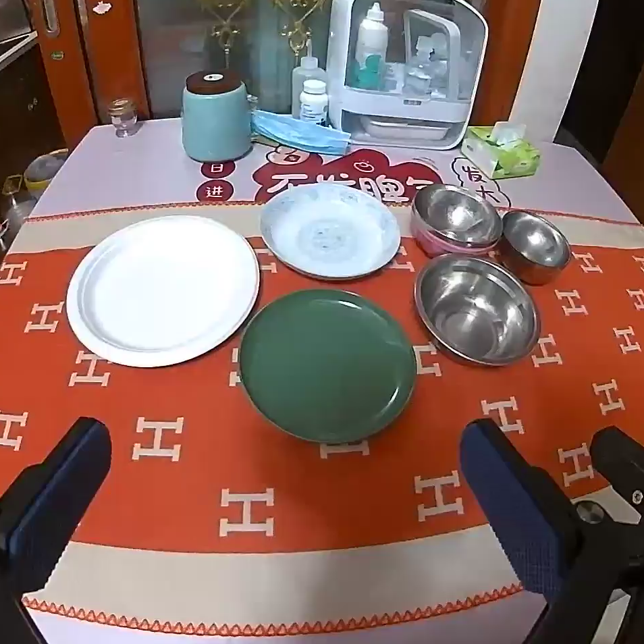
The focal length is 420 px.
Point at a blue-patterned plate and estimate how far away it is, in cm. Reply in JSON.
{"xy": [330, 231], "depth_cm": 54.1}
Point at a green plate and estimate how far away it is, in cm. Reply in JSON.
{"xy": [326, 365], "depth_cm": 41.4}
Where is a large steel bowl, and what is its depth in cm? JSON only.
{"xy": [450, 219], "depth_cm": 51.2}
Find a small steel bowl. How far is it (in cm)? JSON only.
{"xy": [472, 304], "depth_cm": 46.1}
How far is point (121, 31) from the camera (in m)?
0.616
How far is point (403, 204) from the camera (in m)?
0.592
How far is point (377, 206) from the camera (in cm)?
54.2
